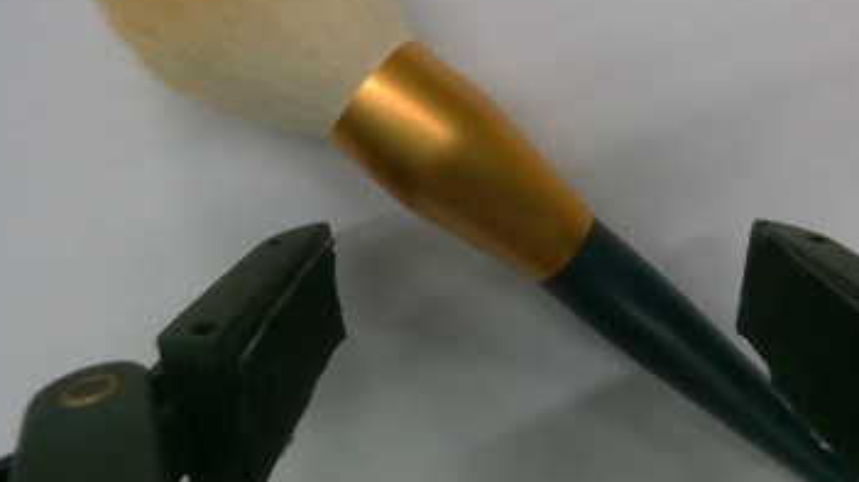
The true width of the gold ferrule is 2.1 cm.
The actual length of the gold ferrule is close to 4.5 cm.
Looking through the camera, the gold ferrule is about 8.5 cm away.
